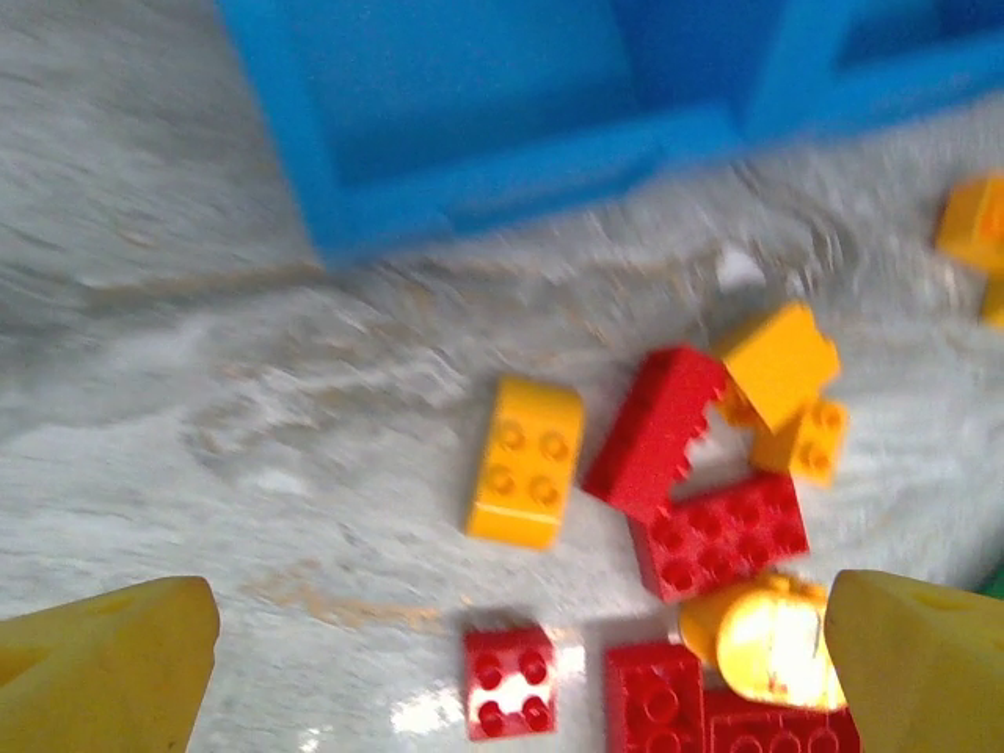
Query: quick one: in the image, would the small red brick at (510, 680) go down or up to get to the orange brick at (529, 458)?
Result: up
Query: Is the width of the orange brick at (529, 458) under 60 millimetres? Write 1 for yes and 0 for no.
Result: 1
